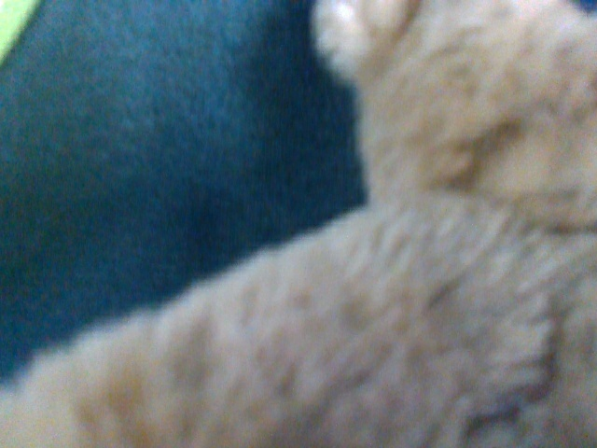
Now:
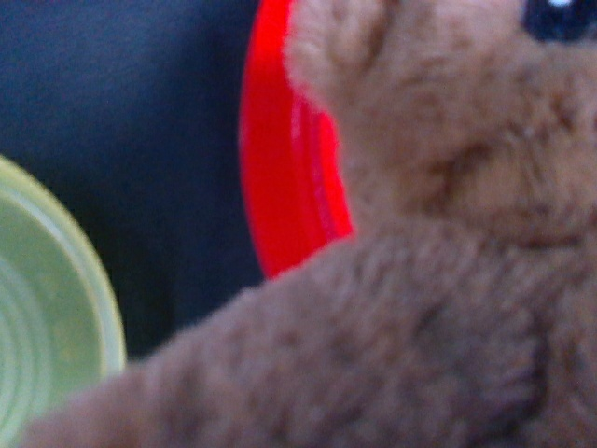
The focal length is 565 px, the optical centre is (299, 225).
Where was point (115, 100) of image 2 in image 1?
out of view
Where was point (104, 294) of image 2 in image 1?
out of view
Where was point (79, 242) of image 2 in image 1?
out of view
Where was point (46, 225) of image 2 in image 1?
out of view
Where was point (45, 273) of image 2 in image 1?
out of view
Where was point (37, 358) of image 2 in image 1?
out of view
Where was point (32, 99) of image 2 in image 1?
out of view
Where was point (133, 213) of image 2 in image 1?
out of view
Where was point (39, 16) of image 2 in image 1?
out of view
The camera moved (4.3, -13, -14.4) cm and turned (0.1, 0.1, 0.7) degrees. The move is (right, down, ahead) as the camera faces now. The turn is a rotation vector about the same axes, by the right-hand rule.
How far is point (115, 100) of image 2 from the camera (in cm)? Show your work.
Same point in image 1: out of view, so can't triangulate
Estimated depth ≈ 23.0 cm
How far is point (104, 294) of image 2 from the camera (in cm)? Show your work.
Same point in image 1: out of view, so can't triangulate
Estimated depth ≈ 22.6 cm
